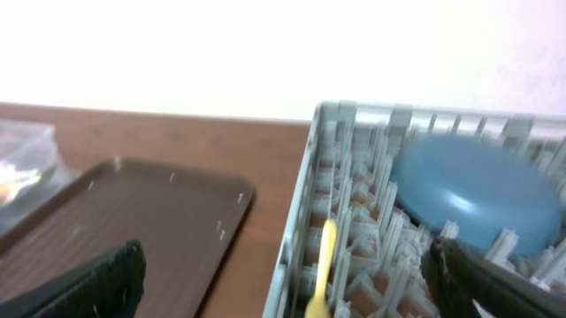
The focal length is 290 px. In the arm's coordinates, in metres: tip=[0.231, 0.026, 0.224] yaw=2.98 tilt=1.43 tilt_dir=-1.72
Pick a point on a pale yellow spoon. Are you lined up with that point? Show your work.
Pale yellow spoon: at (317, 303)
Spot straight below the gripper: below the picture
Error right in the picture ≈ 0.028 m
Error up in the picture ≈ 0.100 m
Picture right, in the arm's axes = (cos(yaw), sin(yaw)) = (cos(2.98), sin(2.98)) = (-0.987, 0.161)
Picture up, in the arm's axes = (-sin(yaw), cos(yaw)) = (-0.161, -0.987)
Move = error right × picture right + error up × picture up = 0.028 × (-0.987, 0.161) + 0.100 × (-0.161, -0.987) = (-0.044, -0.094) m
Target = tip + move = (0.231, 0.026) + (-0.044, -0.094) = (0.187, -0.068) m
Distance to move = √((-0.044)² + (-0.094)²) = 0.104 m
Lined up (within 0.02 m)? 0.104 ≥ 0.02, so no
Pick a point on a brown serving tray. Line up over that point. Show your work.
Brown serving tray: at (175, 207)
Spot straight below the gripper: below the picture
Error right in the picture ≈ -0.171 m
Error up in the picture ≈ 0.265 m
Picture right, in the arm's axes = (cos(yaw), sin(yaw)) = (cos(2.98), sin(2.98)) = (-0.987, 0.161)
Picture up, in the arm's axes = (-sin(yaw), cos(yaw)) = (-0.161, -0.987)
Move = error right × picture right + error up × picture up = -0.171 × (-0.987, 0.161) + 0.265 × (-0.161, -0.987) = (0.126, -0.289) m
Target = tip + move = (0.231, 0.026) + (0.126, -0.289) = (0.357, -0.263) m
Distance to move = √(0.126² + (-0.289)²) = 0.315 m
Lined up to begin with (within 0.02 m)? 0.315 ≥ 0.02, so no
